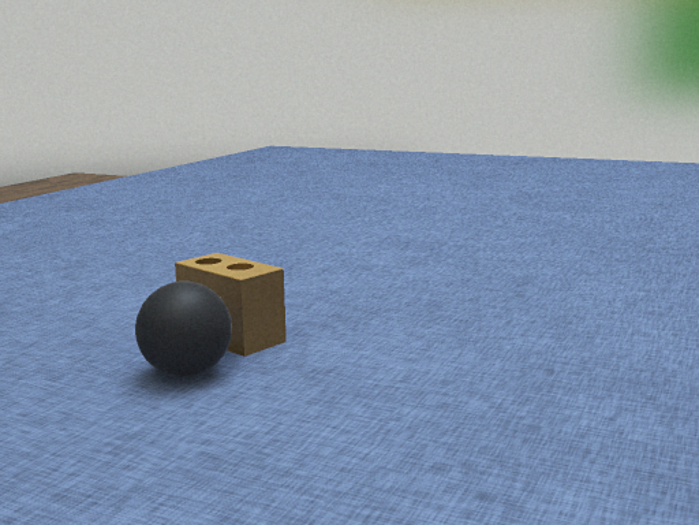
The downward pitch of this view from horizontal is 14°.
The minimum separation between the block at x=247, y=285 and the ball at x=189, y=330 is 13 mm.
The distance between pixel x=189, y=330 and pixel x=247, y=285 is 64 mm.
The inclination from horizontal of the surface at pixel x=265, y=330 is 90°.
